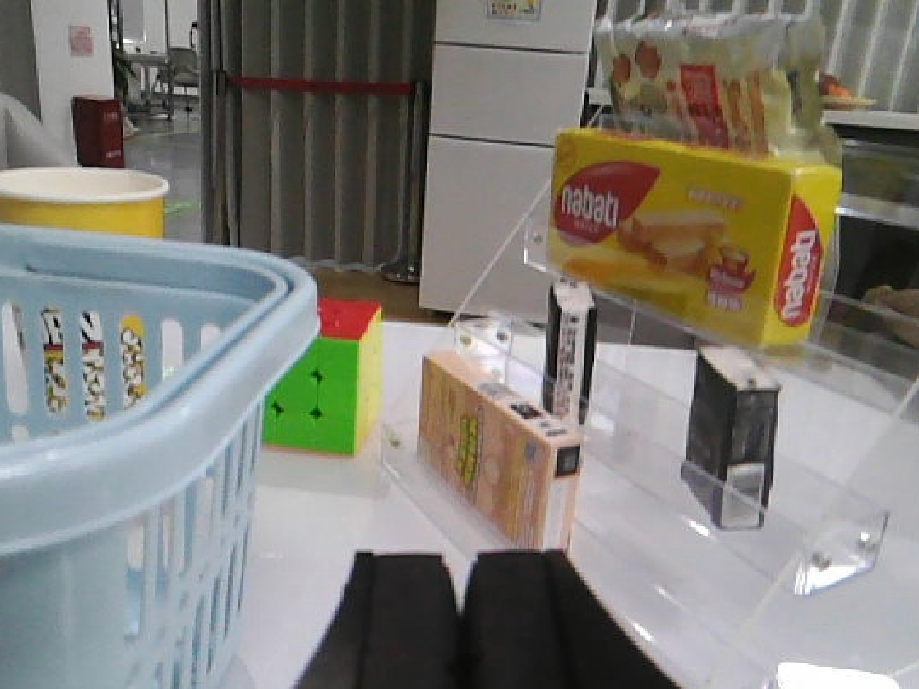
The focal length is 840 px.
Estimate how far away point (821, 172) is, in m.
0.43
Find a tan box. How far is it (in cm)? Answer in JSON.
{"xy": [499, 446], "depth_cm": 50.3}
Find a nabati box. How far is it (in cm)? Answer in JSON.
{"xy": [698, 232], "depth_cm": 46.9}
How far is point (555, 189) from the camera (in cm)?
57.1
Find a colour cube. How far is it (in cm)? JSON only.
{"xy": [324, 378], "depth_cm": 59.6}
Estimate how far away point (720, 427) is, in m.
0.39
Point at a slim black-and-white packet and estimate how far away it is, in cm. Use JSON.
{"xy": [569, 349], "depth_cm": 49.6}
